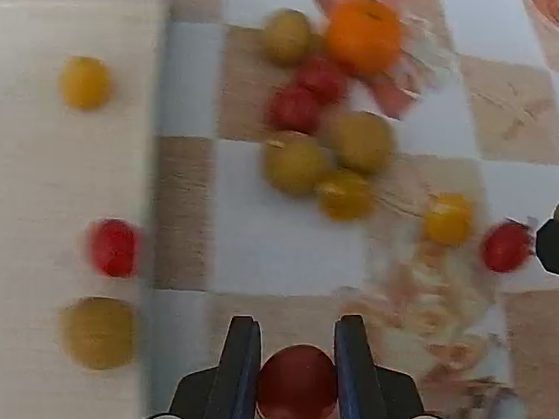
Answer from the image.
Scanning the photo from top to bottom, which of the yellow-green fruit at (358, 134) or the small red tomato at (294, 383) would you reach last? the small red tomato
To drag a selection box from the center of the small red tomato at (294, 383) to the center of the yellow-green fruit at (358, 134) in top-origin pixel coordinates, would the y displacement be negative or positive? negative
